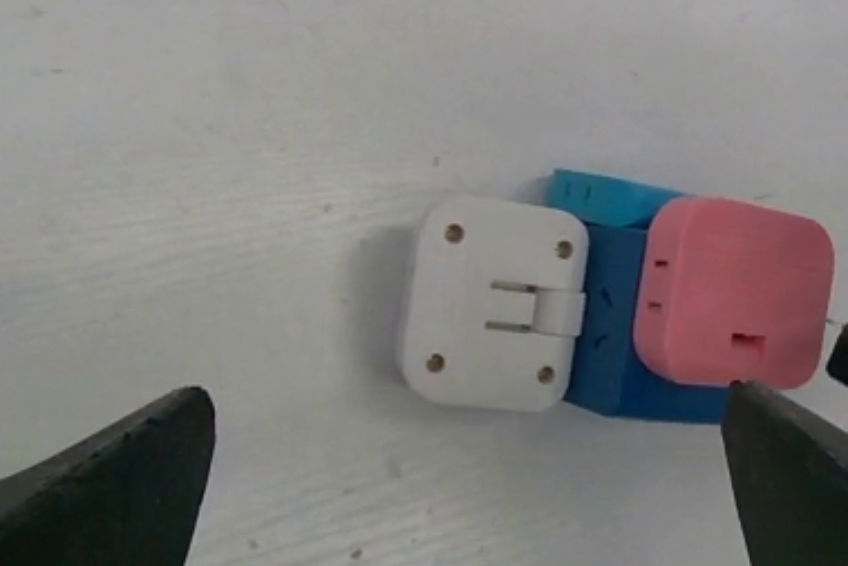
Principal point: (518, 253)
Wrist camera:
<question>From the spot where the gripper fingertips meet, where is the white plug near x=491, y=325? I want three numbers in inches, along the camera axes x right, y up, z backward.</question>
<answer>[0.0, 0.1, -5.0]</answer>
